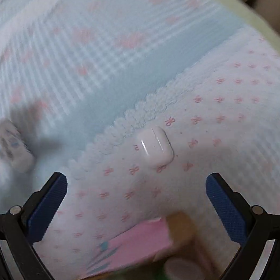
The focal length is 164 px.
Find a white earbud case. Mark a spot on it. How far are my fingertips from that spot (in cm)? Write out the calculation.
Where the fingertips would meet: at (136, 172), depth: about 12.9 cm
White earbud case: at (155, 145), depth: about 22.9 cm
Forward = object depth - fingertip depth = 22.9 - 12.9 = 10.0 cm
Right of the fingertips: about 2.7 cm
Down from the fingertips: about -1.0 cm
Total distance = sqrt(forward^2 + right^2 + down^2) = sqrt(10.0^2 + 2.7^2 + (-1.0)^2) = 10.4 cm
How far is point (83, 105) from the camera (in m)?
0.256
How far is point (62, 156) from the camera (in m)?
0.240
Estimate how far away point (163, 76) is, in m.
0.252
